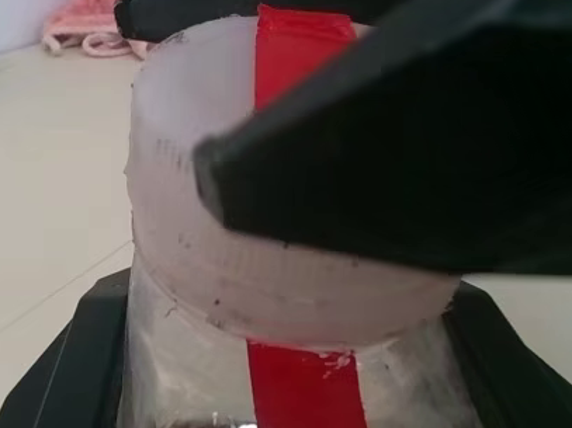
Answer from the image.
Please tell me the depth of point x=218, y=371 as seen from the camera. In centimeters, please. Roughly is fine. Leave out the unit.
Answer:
6
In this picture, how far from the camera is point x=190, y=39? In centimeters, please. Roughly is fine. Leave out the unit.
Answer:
7
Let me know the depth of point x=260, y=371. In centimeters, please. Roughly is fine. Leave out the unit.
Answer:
6
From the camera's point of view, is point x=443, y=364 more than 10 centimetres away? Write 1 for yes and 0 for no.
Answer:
0
